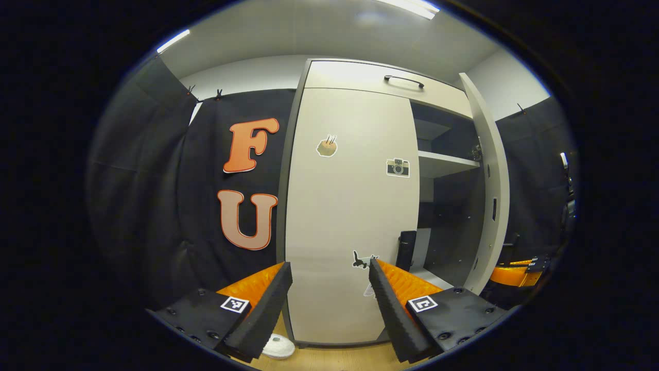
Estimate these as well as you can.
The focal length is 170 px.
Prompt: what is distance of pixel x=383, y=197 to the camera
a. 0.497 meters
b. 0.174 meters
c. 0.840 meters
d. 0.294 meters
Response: d. 0.294 meters

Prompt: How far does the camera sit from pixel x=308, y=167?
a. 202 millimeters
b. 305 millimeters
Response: b. 305 millimeters

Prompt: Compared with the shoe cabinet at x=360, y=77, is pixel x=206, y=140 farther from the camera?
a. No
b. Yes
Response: b. Yes

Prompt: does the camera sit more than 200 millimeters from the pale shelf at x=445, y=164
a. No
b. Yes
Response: b. Yes

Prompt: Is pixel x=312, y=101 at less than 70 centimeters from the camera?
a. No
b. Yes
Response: b. Yes

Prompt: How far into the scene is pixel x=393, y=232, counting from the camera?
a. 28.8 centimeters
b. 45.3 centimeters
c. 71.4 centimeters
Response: a. 28.8 centimeters

